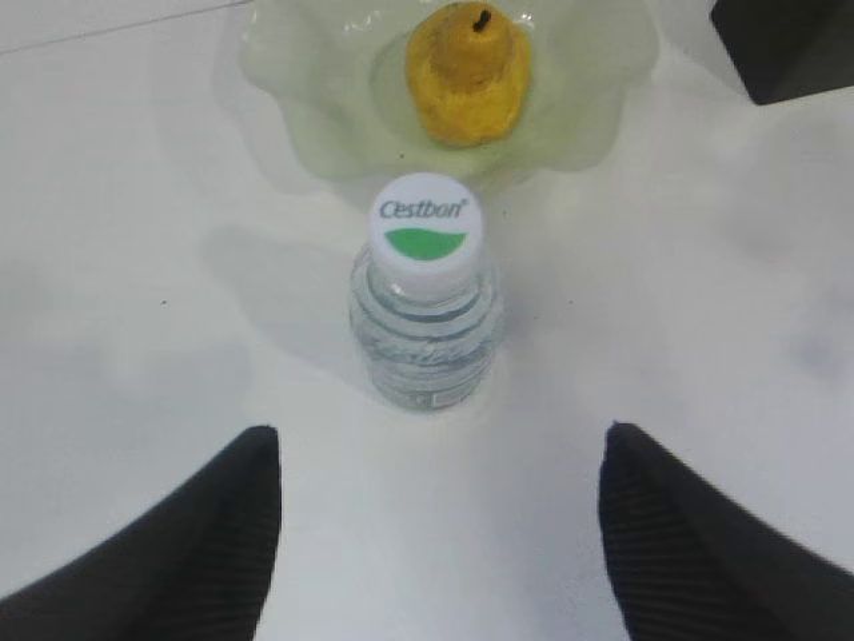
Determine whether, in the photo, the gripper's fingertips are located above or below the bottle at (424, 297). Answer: below
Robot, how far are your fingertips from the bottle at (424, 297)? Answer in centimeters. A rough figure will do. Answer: 7 cm
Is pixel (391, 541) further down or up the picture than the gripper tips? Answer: down
